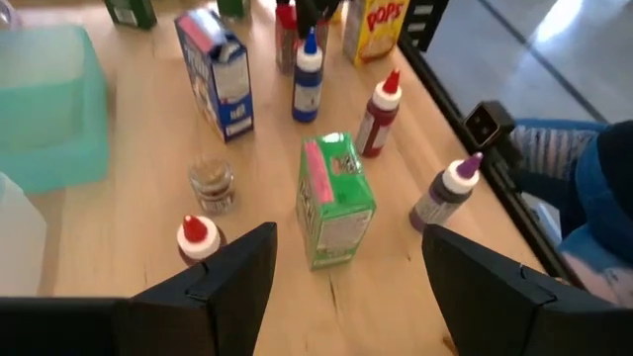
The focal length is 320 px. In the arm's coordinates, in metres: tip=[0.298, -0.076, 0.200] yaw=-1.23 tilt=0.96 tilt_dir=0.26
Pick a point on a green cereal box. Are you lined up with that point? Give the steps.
Green cereal box: pixel (334, 198)
Spot straight below the gripper: (304, 339)
Gap right in the image ≈ 0.009 m
Gap up in the image ≈ 0.070 m
Image right, in the arm's axes = (cos(yaw), sin(yaw)) = (cos(-1.23), sin(-1.23)) = (0.334, -0.942)
Image up, in the arm's axes = (-sin(yaw), cos(yaw)) = (0.942, 0.334)
Move = gap right × image right + gap up × image up = 0.009 × (0.334, -0.942) + 0.070 × (0.942, 0.334) = (0.069, 0.015) m
New position = tip + move = (0.298, -0.076) + (0.069, 0.015) = (0.367, -0.061) m
Length of the move = √(0.069² + 0.015²) = 0.071 m
Lined up (within 0.02 m)? 0.071 ≥ 0.02, so no
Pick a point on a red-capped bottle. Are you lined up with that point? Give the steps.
Red-capped bottle: pixel (198, 237)
Spot straight below the gripper: (304, 339)
Gap right in the image ≈ -0.082 m
Gap up in the image ≈ 0.046 m
Image right, in the arm's axes = (cos(yaw), sin(yaw)) = (cos(-1.23), sin(-1.23)) = (0.334, -0.942)
Image up, in the arm's axes = (-sin(yaw), cos(yaw)) = (0.942, 0.334)
Move = gap right × image right + gap up × image up = -0.082 × (0.334, -0.942) + 0.046 × (0.942, 0.334) = (0.016, 0.093) m
New position = tip + move = (0.298, -0.076) + (0.016, 0.093) = (0.314, 0.017) m
Length of the move = √(0.016² + 0.093²) = 0.094 m
Lined up (within 0.02 m)? 0.094 ≥ 0.02, so no
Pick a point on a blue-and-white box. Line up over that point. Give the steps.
Blue-and-white box: pixel (218, 74)
Spot straight below the gripper: (304, 339)
Gap right in the image ≈ -0.096 m
Gap up in the image ≈ 0.205 m
Image right, in the arm's axes = (cos(yaw), sin(yaw)) = (cos(-1.23), sin(-1.23)) = (0.334, -0.942)
Image up, in the arm's axes = (-sin(yaw), cos(yaw)) = (0.942, 0.334)
Move = gap right × image right + gap up × image up = -0.096 × (0.334, -0.942) + 0.205 × (0.942, 0.334) = (0.161, 0.159) m
New position = tip + move = (0.298, -0.076) + (0.161, 0.159) = (0.459, 0.083) m
Length of the move = √(0.161² + 0.159²) = 0.226 m
Lined up to begin with (within 0.02 m)? 0.226 ≥ 0.02, so no
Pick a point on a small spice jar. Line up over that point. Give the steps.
Small spice jar: pixel (212, 184)
Spot straight below the gripper: (304, 339)
Gap right in the image ≈ -0.094 m
Gap up in the image ≈ 0.119 m
Image right, in the arm's axes = (cos(yaw), sin(yaw)) = (cos(-1.23), sin(-1.23)) = (0.334, -0.942)
Image up, in the arm's axes = (-sin(yaw), cos(yaw)) = (0.942, 0.334)
Move = gap right × image right + gap up × image up = -0.094 × (0.334, -0.942) + 0.119 × (0.942, 0.334) = (0.081, 0.128) m
New position = tip + move = (0.298, -0.076) + (0.081, 0.128) = (0.379, 0.052) m
Length of the move = √(0.081² + 0.128²) = 0.151 m
Lined up to begin with (within 0.02 m)? 0.151 ≥ 0.02, so no
